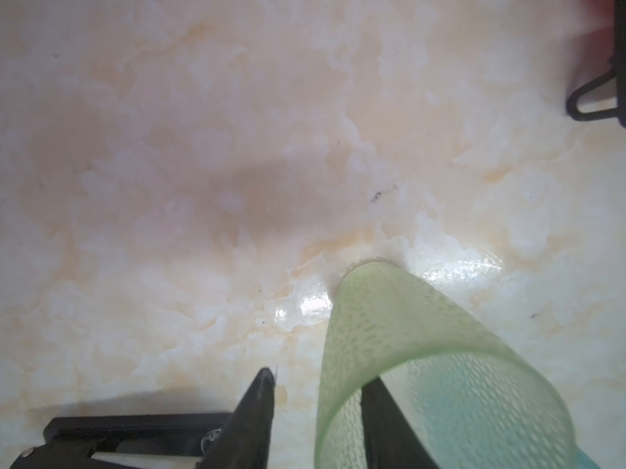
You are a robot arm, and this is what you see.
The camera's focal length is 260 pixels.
Prompt: I want to know how far the point at 465,296 is from the camera.
Response: 170 mm or so.

Prompt: closer one? the point at 339,169 / the point at 601,400
Response: The point at 339,169, I think.

Prompt: Estimate the camera's range to the point at 454,271.
Response: Around 167 mm.

Prompt: What is the depth value of the point at 572,133?
Response: Close to 146 mm.

